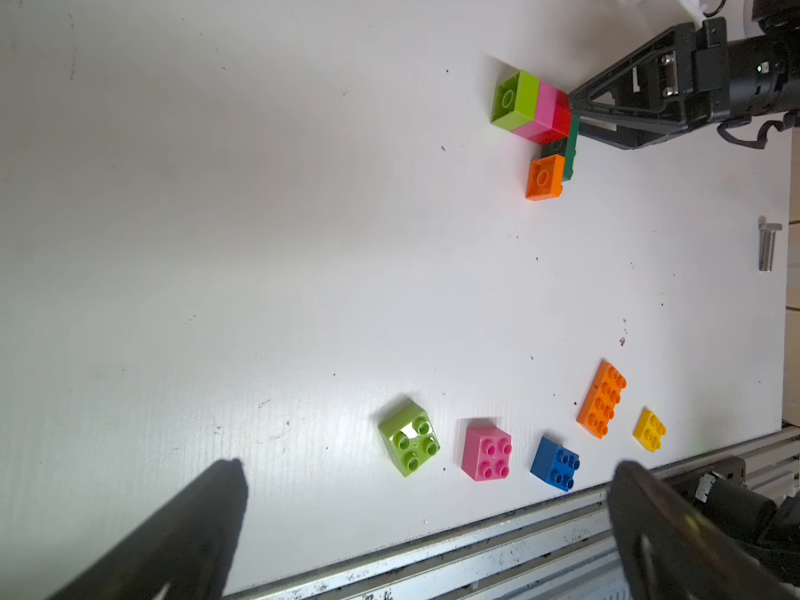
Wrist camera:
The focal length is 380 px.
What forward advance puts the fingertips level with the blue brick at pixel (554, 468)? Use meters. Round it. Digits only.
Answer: 0.15
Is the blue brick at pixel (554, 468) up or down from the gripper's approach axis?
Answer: down
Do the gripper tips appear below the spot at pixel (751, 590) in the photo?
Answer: nope
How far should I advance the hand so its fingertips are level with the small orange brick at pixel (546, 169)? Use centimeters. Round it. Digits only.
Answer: 26
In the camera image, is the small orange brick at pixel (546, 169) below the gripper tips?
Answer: nope
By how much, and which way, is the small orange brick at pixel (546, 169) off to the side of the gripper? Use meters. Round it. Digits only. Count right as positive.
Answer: +0.10
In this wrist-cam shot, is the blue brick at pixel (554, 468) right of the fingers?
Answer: yep
